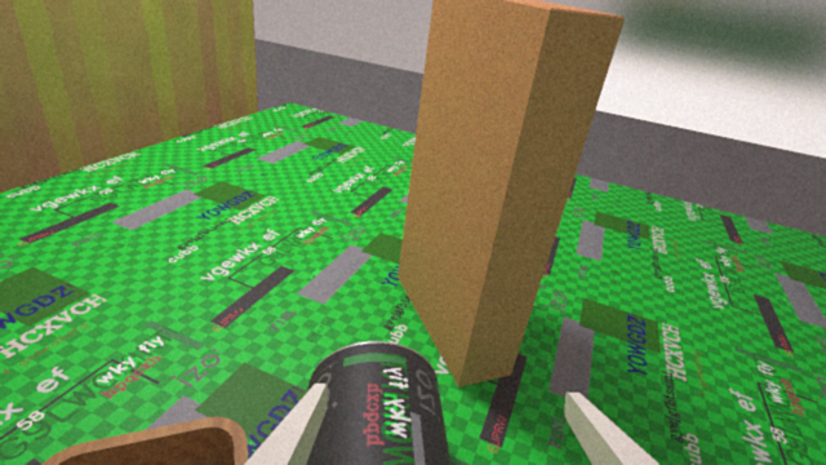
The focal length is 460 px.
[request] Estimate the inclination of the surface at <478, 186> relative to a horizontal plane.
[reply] around 90°
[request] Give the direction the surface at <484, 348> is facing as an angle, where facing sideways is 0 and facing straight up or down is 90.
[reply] around 0°
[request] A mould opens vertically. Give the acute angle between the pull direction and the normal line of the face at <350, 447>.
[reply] around 21°
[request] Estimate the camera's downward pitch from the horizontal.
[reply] around 30°
